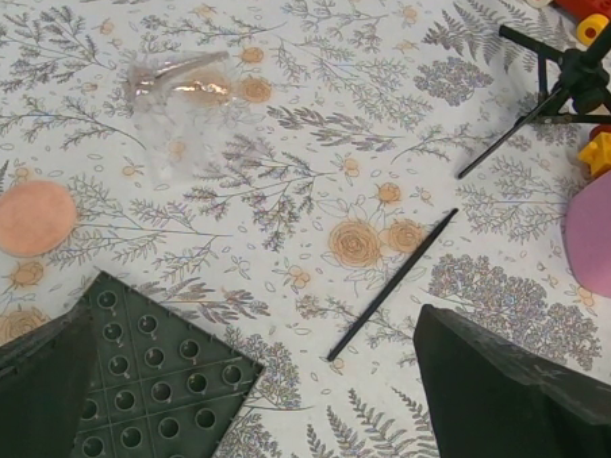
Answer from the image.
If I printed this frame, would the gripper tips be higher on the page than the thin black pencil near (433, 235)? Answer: no
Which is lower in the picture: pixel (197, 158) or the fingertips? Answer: the fingertips
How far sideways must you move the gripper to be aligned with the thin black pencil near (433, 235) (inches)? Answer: right 5.2in
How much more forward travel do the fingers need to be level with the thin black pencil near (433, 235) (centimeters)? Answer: 21.0cm
